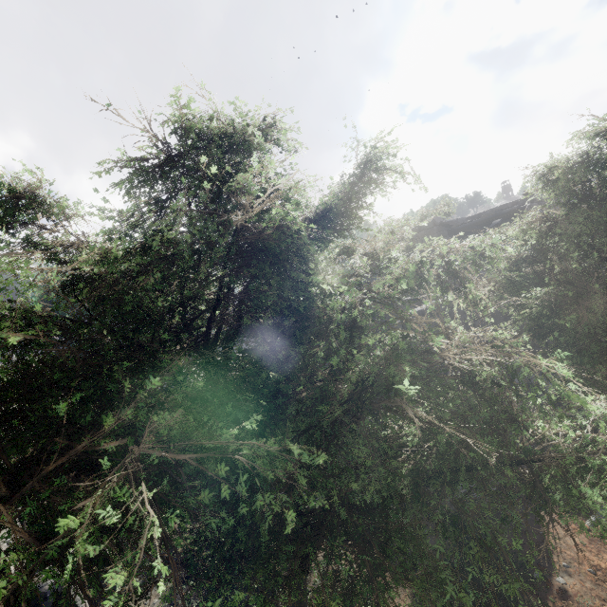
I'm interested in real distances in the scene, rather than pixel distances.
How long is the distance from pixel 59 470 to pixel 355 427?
1.80 meters

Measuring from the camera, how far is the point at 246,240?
327cm

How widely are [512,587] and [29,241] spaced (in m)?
6.94

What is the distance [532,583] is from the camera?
19.9 feet

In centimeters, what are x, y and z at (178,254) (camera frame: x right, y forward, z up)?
(-117, 284, 46)

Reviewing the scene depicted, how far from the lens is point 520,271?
7543mm

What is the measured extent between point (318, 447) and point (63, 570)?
5.35 ft

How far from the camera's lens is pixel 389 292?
171 inches

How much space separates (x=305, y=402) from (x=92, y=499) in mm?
1801

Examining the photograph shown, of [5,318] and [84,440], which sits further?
[5,318]

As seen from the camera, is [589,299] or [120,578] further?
[589,299]

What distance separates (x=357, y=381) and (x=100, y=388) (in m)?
2.17

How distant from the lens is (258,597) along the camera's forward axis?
2.09 meters

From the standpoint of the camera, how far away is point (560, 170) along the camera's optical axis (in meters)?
6.04

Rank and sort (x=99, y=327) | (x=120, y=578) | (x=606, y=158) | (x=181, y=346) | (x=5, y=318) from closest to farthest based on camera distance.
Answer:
(x=120, y=578) < (x=5, y=318) < (x=99, y=327) < (x=181, y=346) < (x=606, y=158)

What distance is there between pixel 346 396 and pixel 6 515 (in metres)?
2.04

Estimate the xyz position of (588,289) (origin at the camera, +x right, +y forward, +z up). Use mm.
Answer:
(4890, 5207, 236)

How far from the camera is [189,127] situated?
9.91ft

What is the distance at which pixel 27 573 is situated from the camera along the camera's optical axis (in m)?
1.08

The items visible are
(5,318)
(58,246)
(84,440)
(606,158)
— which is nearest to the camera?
(84,440)

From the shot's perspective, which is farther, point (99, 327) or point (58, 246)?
point (58, 246)

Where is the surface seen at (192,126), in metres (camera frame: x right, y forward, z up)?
(-1.08, 2.95, 1.72)

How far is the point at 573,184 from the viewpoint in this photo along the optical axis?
21.9ft
